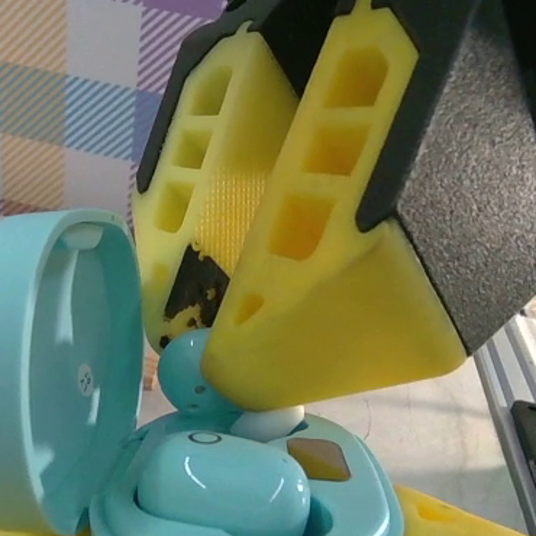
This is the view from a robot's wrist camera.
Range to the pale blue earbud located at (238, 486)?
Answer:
6.3 cm
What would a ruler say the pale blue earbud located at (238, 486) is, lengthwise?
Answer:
2.0 cm
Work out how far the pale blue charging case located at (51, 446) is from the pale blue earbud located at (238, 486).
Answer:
2.5 cm
